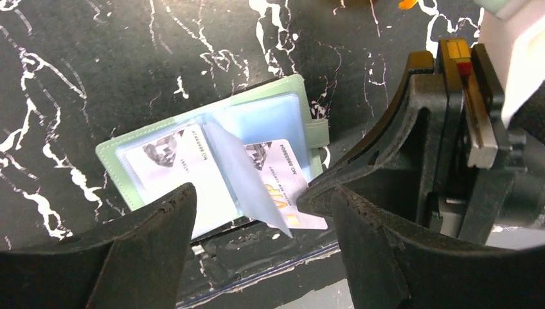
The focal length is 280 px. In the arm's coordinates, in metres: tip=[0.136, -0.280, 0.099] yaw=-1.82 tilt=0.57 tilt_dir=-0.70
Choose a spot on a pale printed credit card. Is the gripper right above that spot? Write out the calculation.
Pale printed credit card: at (271, 154)
Spot straight below the gripper: (243, 156)
Gap right in the image ≈ 0.016 m
Gap up in the image ≈ 0.004 m
Image right, in the arm's axes = (cos(yaw), sin(yaw)) = (cos(-1.82), sin(-1.82)) = (-0.247, -0.969)
Image up, in the arm's axes = (-sin(yaw), cos(yaw)) = (0.969, -0.247)
Move = gap right × image right + gap up × image up = 0.016 × (-0.247, -0.969) + 0.004 × (0.969, -0.247) = (0.000, -0.016) m
Target = tip + move = (0.136, -0.280) + (0.000, -0.016) = (0.136, -0.296) m
Length of the move = √(0.000² + (-0.016)²) = 0.016 m
Lined up (within 0.02 m)? 0.016 < 0.02, so yes
